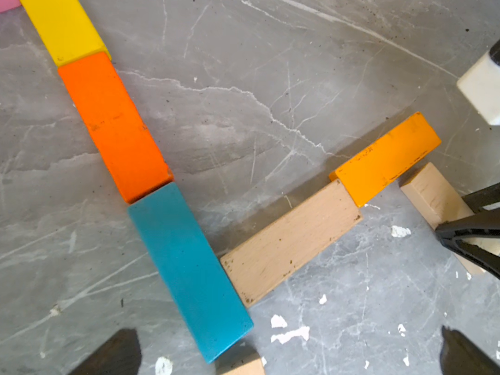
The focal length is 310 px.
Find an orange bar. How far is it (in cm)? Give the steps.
Location: (138, 168)
Edges: (78, 59), (151, 192)
Span in the image = √((151 − 78)² + (192 − 59)²) = 152 px
Physical span ≈ 9.0 cm
Distance = focal length × physical span / span in the image = 310 × 9.0 / 152 = 18.4 cm
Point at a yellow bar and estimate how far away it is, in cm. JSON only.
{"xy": [70, 37], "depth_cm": 19.2}
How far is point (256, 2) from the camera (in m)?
0.249
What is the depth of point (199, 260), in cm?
17.3
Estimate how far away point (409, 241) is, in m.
0.218
